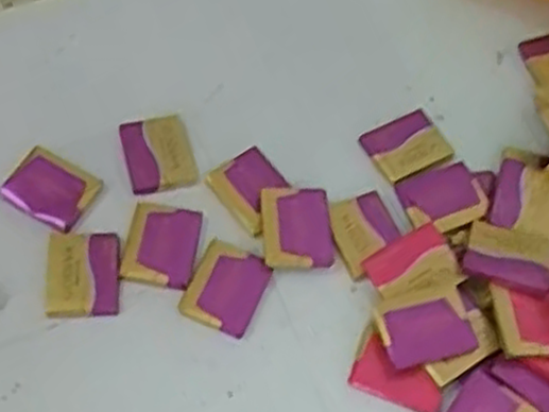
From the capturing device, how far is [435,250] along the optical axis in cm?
38.8

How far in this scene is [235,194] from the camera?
0.40 meters

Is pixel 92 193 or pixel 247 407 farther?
pixel 92 193

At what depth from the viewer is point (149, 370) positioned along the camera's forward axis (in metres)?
0.36

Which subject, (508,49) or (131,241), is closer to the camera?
(131,241)

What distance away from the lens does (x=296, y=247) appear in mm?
385

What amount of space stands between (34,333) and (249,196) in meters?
0.12

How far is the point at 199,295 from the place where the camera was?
0.38m

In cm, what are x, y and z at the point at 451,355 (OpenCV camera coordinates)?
(7.6, 6.4, 36.2)

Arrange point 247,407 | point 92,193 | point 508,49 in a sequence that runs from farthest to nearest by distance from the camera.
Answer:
point 508,49 > point 92,193 > point 247,407

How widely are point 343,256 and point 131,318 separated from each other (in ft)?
0.33

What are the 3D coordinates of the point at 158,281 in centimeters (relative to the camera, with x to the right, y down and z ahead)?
(-5.2, 3.4, 37.9)

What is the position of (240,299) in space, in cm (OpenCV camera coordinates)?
(-1.5, 4.2, 37.6)

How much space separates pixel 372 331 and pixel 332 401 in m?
0.04

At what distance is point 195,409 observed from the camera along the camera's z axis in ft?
1.16

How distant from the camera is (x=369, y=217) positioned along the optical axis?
0.41 m

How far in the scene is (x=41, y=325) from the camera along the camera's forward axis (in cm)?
36.3

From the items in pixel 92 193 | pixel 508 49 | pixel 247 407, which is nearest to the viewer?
pixel 247 407

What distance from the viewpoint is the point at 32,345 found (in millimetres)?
360

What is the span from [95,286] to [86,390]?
4.6 cm

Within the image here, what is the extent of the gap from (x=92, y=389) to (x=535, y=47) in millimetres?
297

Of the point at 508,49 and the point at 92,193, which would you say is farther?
the point at 508,49

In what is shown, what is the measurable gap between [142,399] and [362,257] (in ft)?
0.39
